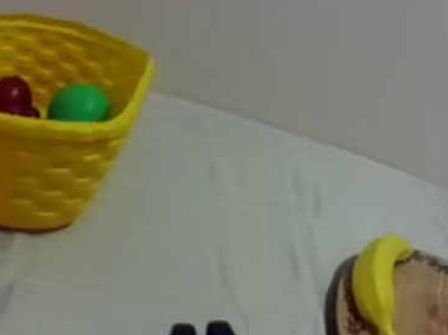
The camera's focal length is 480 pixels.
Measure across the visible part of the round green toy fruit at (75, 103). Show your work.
Physical span ≈ 5.4 cm
Edge pixels: (49, 103), (108, 103)
Apparent span = 108 - 49 = 59 px
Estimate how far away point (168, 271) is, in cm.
37.6
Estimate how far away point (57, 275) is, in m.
0.34
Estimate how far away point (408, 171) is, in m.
0.66
